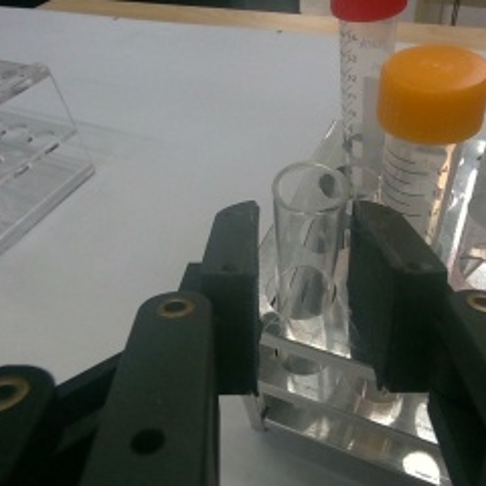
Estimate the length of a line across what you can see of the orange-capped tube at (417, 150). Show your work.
Physical span ≈ 3.4 cm
Endpoints: (402, 212), (444, 45)
Span in the image = √((444 − 402)² + (212 − 45)²) = 172 px
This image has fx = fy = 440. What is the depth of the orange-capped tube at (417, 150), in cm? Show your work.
Depth = focal length × physical span / span in the image = 440 × 3.4 / 172 = 8.7 cm
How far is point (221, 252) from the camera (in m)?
0.083
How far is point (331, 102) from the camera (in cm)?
32.8
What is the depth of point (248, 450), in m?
0.161
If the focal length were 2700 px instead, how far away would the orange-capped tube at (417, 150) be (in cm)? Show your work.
Depth = focal length × physical span / span in the image = 2700 × 3.4 / 172 = 53.4 cm
